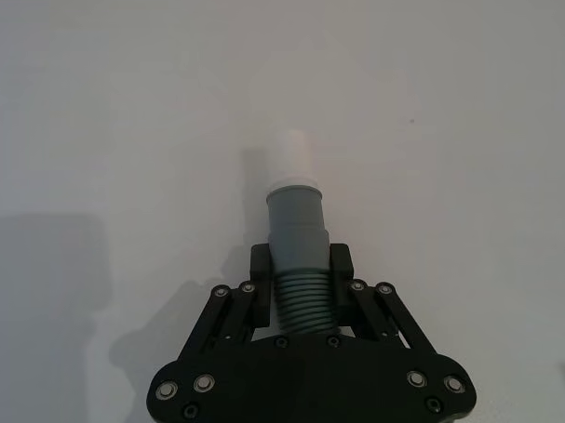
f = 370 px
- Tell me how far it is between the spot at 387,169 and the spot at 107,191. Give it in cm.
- Around 14.7 cm.
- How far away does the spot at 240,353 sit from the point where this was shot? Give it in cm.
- Around 11.9 cm.
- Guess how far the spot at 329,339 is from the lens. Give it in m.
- Around 0.122 m.
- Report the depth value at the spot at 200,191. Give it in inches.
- Around 7.5 in.
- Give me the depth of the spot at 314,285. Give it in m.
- Around 0.157 m.
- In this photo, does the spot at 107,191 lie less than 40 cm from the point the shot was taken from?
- Yes.
